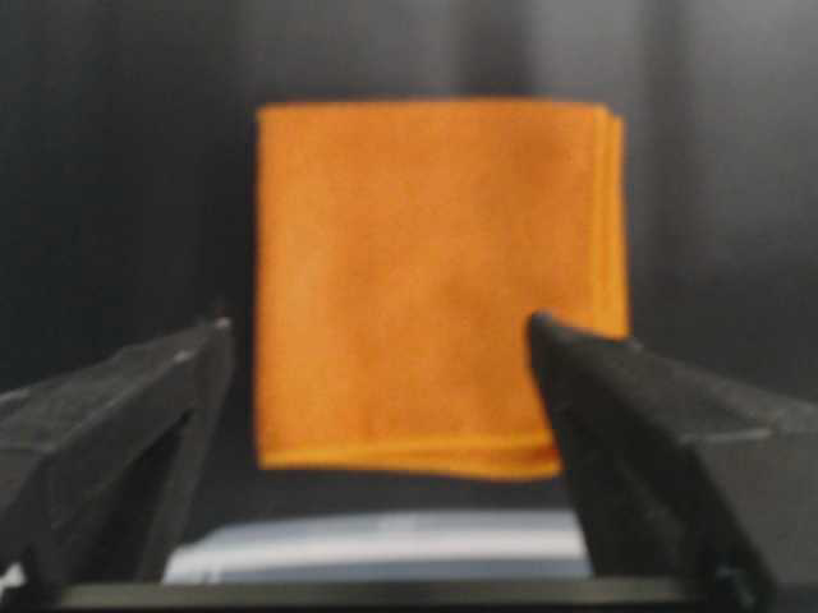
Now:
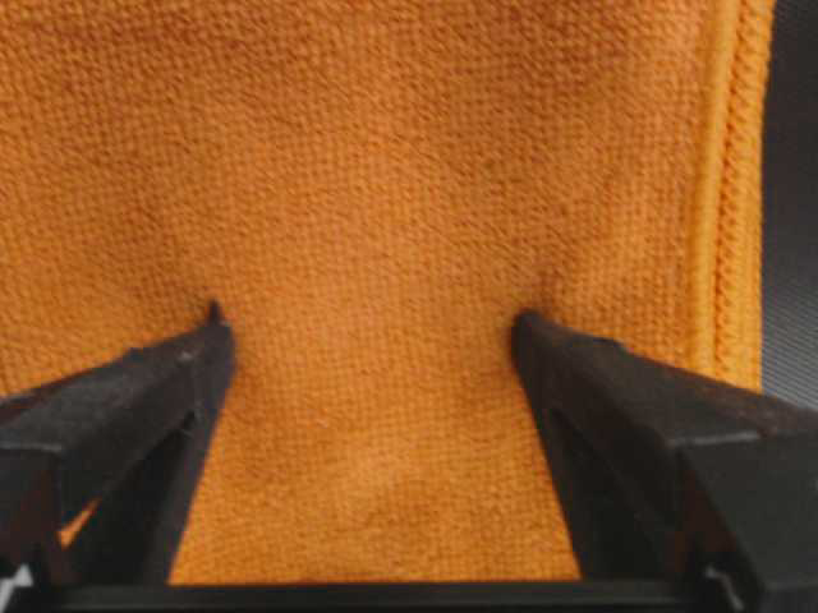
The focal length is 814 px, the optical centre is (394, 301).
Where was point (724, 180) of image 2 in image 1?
[611, 217]
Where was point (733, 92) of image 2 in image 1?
[613, 183]
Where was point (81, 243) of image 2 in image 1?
[349, 220]
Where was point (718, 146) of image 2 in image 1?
[608, 203]
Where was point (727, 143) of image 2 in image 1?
[612, 202]
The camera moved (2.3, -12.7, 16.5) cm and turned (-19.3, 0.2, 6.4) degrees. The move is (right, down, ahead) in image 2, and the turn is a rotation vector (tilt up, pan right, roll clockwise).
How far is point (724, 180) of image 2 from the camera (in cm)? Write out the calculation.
Match in image 1: (611, 217)
Lens distortion: small
Without the rotation = (611, 217) rotated by (19.3, -0.2, -6.4) degrees = (602, -109)
Shift in y = -109 - 180 = -289 px
Pixels from centre = -109 - 301 = -410 px
Depth = (focal length × move down - pixels from centre × move ahead) / shift = (814 × (-12.7) - (-410) × 16.5) / (-289) = (-10337.8 - (-6765)) / (-289) = -3572.8 / (-289) = 12.4 cm
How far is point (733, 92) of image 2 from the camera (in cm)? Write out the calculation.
Match in image 1: (613, 183)
Lens distortion: small
Without the rotation = (613, 183) rotated by (19.3, -0.2, -6.4) degrees = (604, -151)
Shift in y = -151 - 92 = -243 px
Pixels from centre = -151 - 301 = -452 px
Depth = (focal length × move down - pixels from centre × move ahead) / shift = (814 × (-12.7) - (-452) × 16.5) / (-243) = (-10337.8 - (-7458)) / (-243) = -2879.8 / (-243) = 11.9 cm
